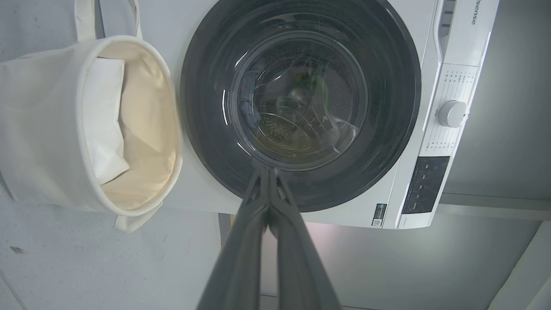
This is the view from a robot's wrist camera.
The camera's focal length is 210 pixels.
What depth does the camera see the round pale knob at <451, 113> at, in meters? 0.432 m.
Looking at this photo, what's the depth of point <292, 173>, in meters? 0.489 m.
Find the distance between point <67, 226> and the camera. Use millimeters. 464 mm.
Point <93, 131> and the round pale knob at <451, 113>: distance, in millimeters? 710 mm.
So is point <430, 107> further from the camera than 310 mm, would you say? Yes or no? Yes.
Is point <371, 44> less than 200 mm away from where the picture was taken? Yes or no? No.
